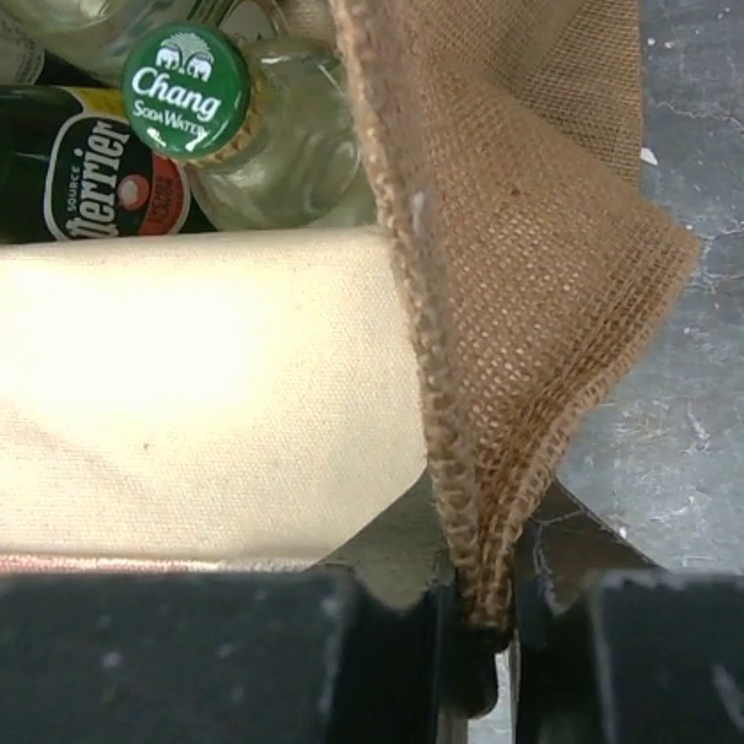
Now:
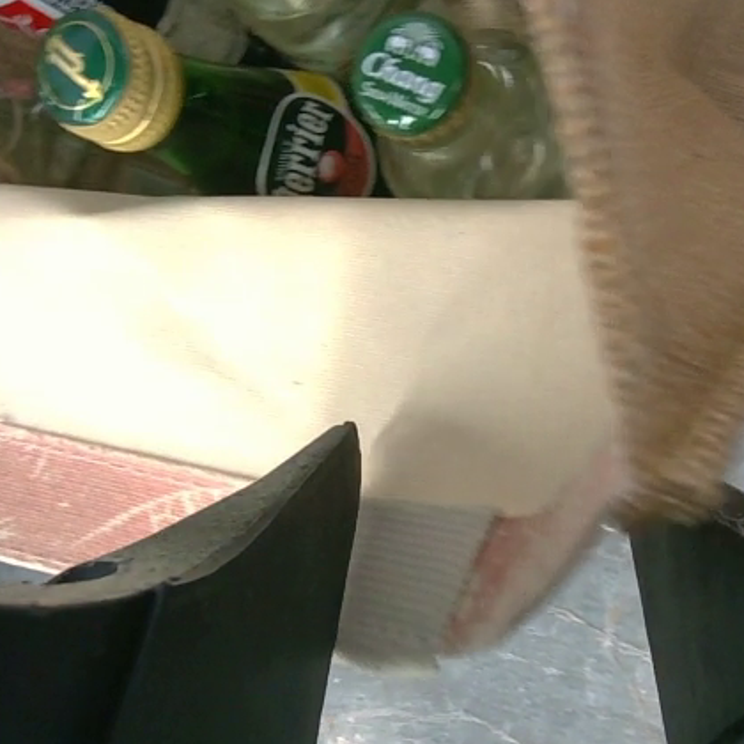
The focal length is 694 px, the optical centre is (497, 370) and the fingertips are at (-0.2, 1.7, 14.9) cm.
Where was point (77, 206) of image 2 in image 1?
out of view
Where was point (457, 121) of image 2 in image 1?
[244, 138]
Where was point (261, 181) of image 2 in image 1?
[48, 213]
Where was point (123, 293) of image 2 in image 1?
out of view
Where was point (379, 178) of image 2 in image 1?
[193, 200]
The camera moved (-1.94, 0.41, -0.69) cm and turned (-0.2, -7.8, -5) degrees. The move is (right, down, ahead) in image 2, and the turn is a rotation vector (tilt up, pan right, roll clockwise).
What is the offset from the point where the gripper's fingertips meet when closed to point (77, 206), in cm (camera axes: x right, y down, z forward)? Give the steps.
Match in image 1: out of view, so can't triangulate
Estimated depth ≈ 17.3 cm
Right of the camera = (x - centre x) × depth / focal length = (77 - 497) × 17.3 / 694 = -10.5 cm
Down from the camera = (y - centre y) × depth / focal length = (206 - 370) × 17.3 / 694 = -4.1 cm
From the fingertips = (right, down, depth) - fingertips = (-10.5, -4.1, 17.3) - (-0.2, 1.7, 14.9) = (-10.3, -5.8, 2.4) cm
Between the fingers? no
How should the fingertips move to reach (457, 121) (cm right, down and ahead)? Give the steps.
Match in image 1: (244, 138)
Lens distortion: small
With the camera's turn undone = (244, 138) rotated by (0.2, 7.8, 5) degrees = (366, 128)
Shift in x = 366 - 457 = -91 px
Pixels from centre = 366 - 497 = -131 px
Depth = (focal length × move right - pixels from centre × move ahead) / shift = (694 × (-1.94) - (-131) × (-0.69)) / (-91) = (-1346.36 - 90.39) / (-91) = -1436.75 / (-91) = 15.8 cm
Right of the camera = (x - centre x) × depth / focal length = (457 - 497) × 15.8 / 694 = -0.9 cm
Down from the camera = (y - centre y) × depth / focal length = (121 - 370) × 15.8 / 694 = -5.7 cm
From the fingertips = (right, down, depth) - fingertips = (-0.9, -5.7, 15.8) - (-0.2, 1.7, 14.9) = (-0.7, -7.4, 0.9) cm
Between the fingers? no
